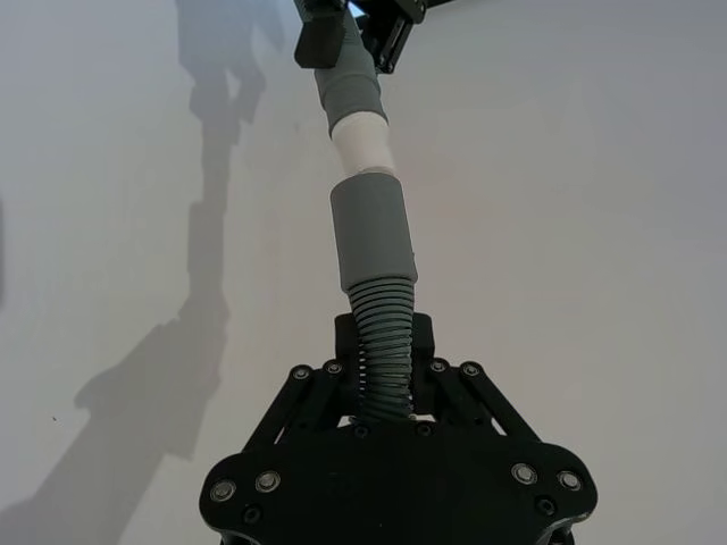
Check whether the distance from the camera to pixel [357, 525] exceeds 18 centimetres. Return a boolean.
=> False
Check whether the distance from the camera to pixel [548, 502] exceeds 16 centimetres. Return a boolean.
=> False
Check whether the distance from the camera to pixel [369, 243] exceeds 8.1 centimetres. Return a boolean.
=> True
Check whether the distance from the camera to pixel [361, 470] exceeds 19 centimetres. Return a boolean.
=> False
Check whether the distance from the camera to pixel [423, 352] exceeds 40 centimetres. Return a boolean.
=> False
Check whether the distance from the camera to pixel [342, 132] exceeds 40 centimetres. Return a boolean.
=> False
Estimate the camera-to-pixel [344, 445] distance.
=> Approx. 11.5 centimetres
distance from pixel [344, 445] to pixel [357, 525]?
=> Approx. 2.2 centimetres
